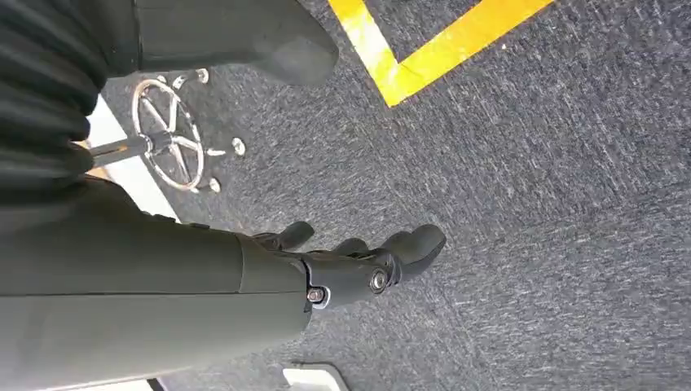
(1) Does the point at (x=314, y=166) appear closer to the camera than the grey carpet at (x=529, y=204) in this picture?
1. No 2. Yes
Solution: 1.
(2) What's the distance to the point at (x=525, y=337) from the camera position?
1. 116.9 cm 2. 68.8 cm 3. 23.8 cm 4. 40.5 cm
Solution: 2.
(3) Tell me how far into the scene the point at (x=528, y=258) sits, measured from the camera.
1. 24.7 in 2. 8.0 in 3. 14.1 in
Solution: 1.
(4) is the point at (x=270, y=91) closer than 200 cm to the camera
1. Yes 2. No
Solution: 1.
